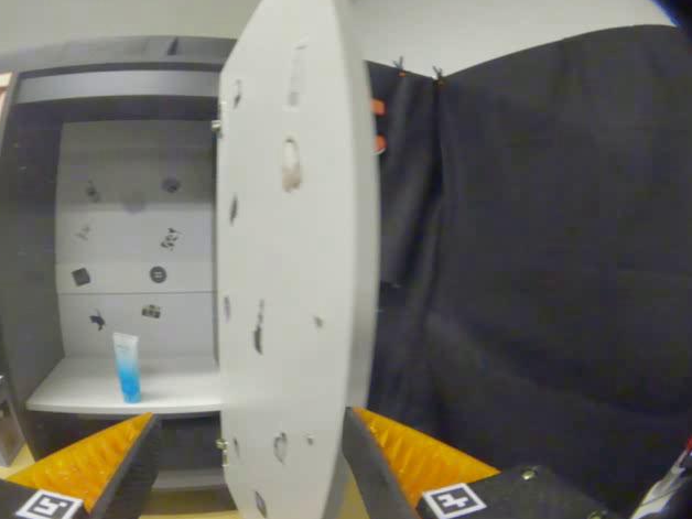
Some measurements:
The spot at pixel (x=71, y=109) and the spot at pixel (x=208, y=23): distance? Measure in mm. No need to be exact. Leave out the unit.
907
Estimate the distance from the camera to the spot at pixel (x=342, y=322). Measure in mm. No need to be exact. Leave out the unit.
191
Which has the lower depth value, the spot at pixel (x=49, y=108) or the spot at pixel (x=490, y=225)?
spot at pixel (x=49, y=108)
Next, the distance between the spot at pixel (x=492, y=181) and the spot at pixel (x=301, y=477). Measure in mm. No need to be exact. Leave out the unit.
1027
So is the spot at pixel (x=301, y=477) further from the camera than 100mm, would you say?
Yes
